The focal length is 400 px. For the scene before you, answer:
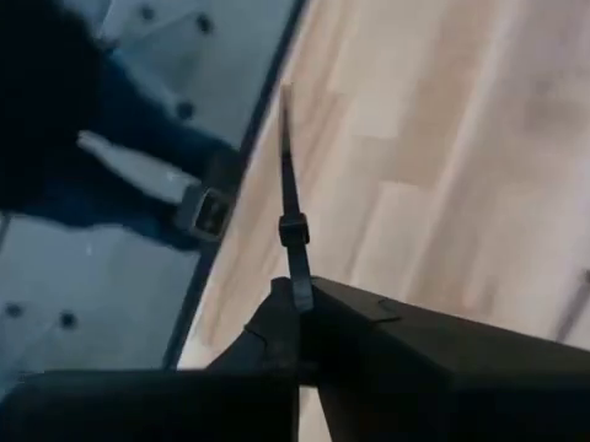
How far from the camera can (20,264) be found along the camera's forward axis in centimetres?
162.6

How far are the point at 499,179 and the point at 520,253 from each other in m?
0.058

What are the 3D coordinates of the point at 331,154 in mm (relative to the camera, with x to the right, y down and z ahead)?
(33, -63, 379)

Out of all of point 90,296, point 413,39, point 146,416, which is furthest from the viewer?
point 90,296

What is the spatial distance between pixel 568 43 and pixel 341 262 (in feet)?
0.793

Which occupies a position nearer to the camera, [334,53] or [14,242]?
[334,53]

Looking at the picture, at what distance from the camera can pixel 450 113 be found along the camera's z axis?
0.343 metres

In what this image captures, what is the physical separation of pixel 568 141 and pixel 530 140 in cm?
2.3

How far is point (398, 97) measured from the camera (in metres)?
0.363

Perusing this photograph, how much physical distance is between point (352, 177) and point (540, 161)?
0.142 metres

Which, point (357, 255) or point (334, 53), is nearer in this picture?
point (357, 255)

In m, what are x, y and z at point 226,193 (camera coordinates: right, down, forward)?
(-0.071, -0.028, 0.406)

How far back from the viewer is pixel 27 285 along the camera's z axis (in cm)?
159.6

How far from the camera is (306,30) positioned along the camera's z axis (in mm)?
418

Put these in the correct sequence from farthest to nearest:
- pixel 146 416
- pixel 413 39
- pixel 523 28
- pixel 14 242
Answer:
1. pixel 14 242
2. pixel 413 39
3. pixel 523 28
4. pixel 146 416

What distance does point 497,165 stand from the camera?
1.051ft

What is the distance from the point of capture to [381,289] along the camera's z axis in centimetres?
33.5

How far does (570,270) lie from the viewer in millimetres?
288

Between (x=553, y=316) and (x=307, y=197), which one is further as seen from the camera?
(x=307, y=197)

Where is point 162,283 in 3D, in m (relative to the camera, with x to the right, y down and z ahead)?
(-0.483, 0.226, 1.410)

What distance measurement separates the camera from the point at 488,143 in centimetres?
32.6

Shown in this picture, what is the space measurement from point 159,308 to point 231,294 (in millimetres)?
1122

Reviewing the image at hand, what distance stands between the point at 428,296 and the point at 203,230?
0.702ft
